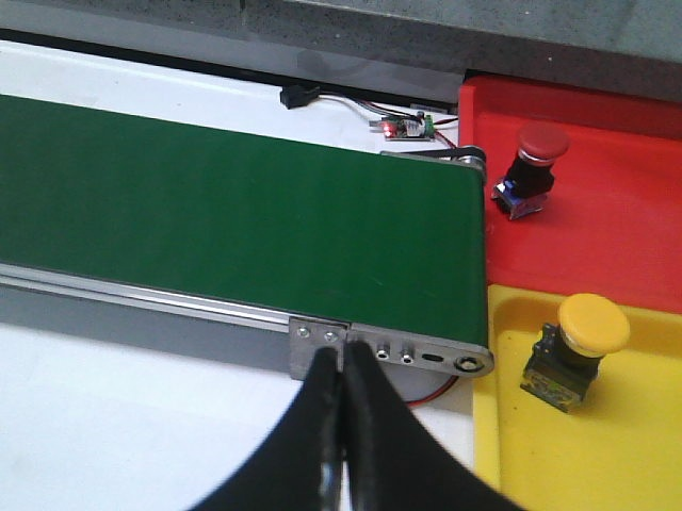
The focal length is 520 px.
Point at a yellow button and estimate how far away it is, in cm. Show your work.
Position in the image: (593, 326)
Edges: (584, 293), (604, 354)
Size in the image = √((604 - 584)² + (354 - 293)²) = 64 px
Actual size ≈ 3.6 cm
Depth = focal length · actual size / size in the image = 520 · 3.6 / 64 = 29.2 cm
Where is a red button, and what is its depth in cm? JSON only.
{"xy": [538, 144], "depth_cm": 38.7}
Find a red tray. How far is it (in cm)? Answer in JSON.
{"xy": [607, 245], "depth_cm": 42.7}
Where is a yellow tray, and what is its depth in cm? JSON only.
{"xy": [629, 458], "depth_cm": 31.5}
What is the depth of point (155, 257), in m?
0.309
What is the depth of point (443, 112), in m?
0.546
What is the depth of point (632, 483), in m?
0.305
